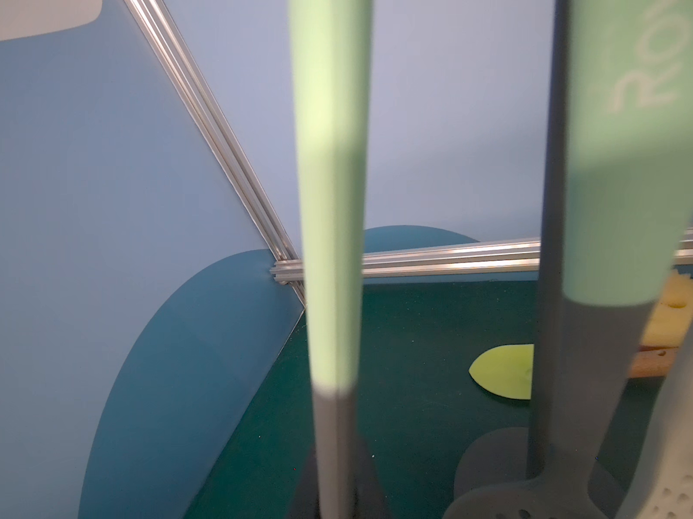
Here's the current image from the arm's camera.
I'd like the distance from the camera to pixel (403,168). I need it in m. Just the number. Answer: 0.424
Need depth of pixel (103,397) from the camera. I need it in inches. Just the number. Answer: 13.4
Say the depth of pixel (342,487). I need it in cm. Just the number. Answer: 6.2
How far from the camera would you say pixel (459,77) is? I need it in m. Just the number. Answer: 0.343
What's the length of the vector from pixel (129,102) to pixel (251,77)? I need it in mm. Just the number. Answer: 171
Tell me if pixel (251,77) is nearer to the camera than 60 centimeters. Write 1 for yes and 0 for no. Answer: 1
